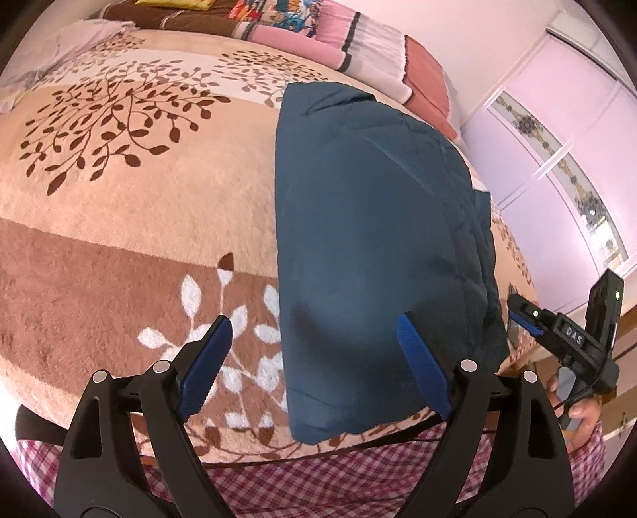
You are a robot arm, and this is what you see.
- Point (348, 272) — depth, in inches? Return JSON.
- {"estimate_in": 6.0}
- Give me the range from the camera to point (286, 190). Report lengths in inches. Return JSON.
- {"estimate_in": 8.0}
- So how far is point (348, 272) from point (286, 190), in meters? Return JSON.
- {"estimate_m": 0.095}
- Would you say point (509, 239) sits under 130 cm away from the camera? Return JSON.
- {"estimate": true}
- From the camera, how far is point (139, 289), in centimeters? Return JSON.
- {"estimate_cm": 15.8}
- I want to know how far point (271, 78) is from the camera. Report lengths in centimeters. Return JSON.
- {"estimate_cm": 44.9}
